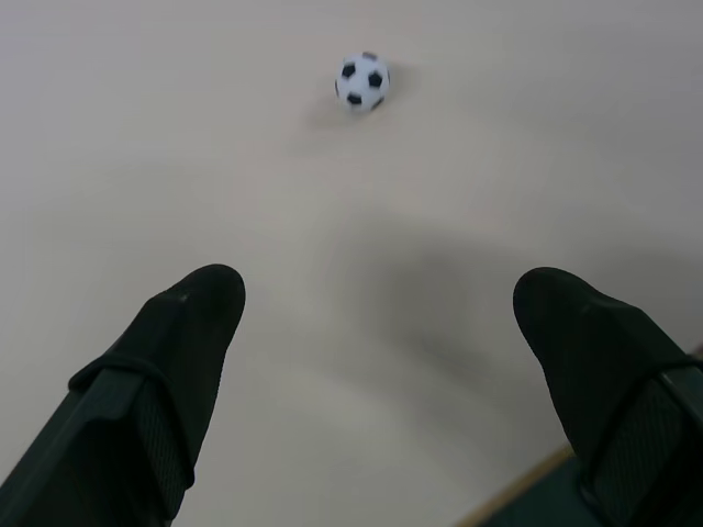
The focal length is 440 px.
Let me know whether the ball exceeds 0.01m in width. True or false?
true
the depth at the ball?
0.186m
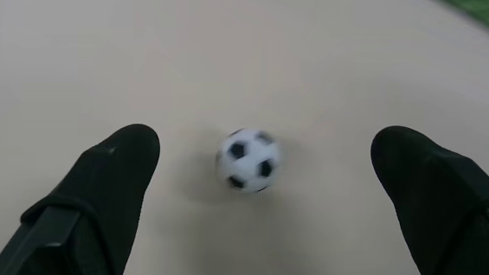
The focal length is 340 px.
the depth at the ball?
0.117m
